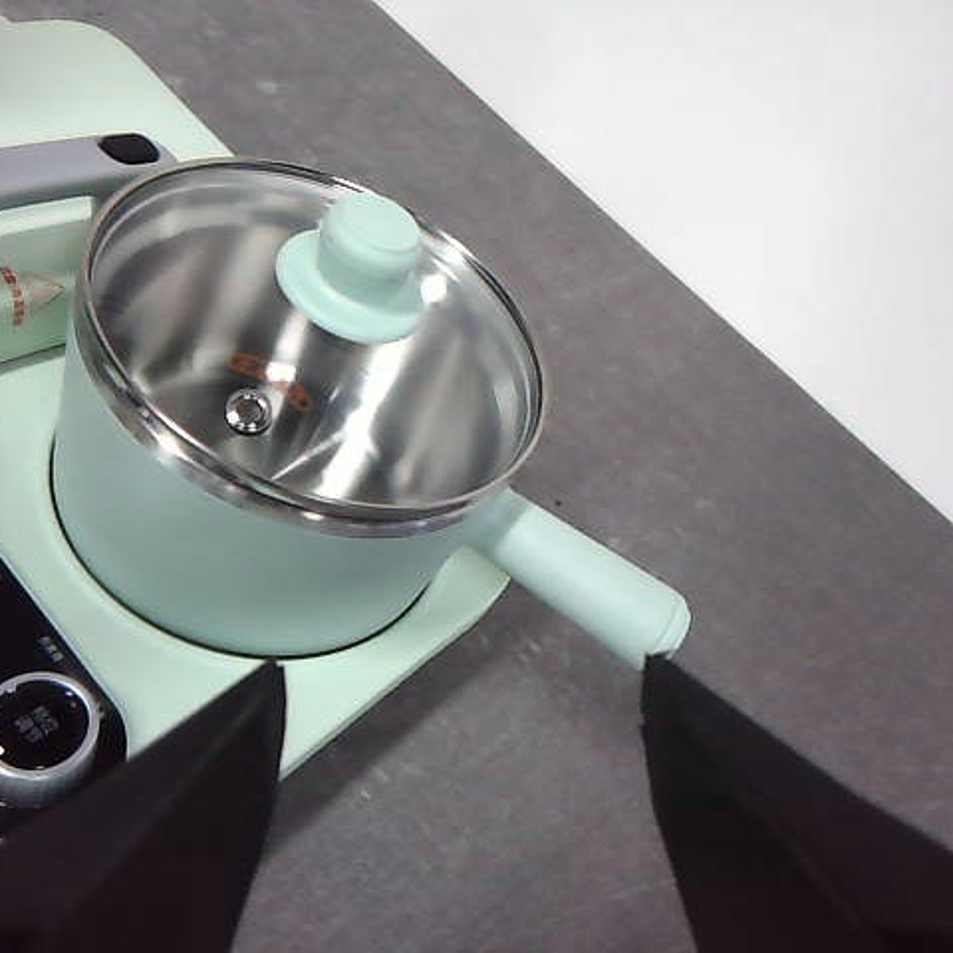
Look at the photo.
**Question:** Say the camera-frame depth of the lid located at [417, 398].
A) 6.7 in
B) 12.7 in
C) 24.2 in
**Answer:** B) 12.7 in

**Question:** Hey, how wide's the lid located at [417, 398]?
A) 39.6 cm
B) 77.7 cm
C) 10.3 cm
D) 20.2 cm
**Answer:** C) 10.3 cm

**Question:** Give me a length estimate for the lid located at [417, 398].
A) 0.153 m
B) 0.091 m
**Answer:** A) 0.153 m

